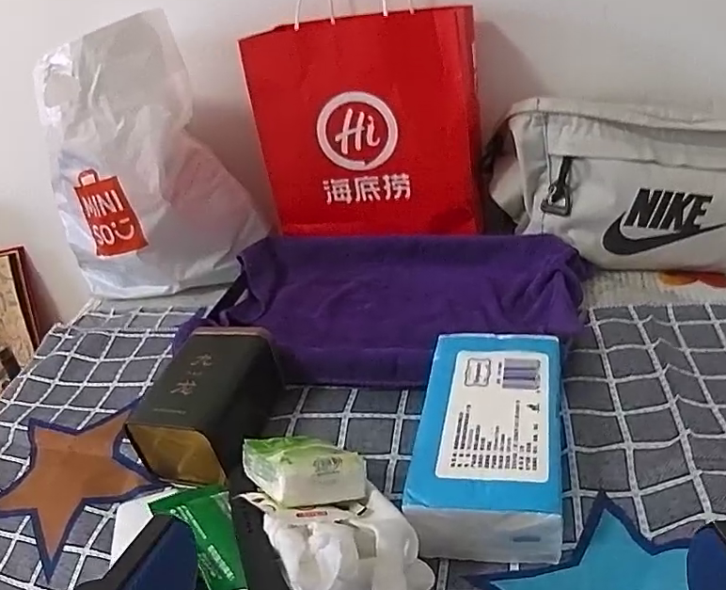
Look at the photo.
depth check: the surface at (x=675, y=5) vs the surface at (x=697, y=574), which is farther
=> surface at (x=675, y=5)
How far away from the viewer does the surface at (x=132, y=48) sit (centimeters)?
=> 51.3
How far from the camera would you say the surface at (x=478, y=36) is (centimeters)?
=> 62.3
Need depth of the surface at (x=407, y=519) from the camera. In centimeters, please.
=> 30.7
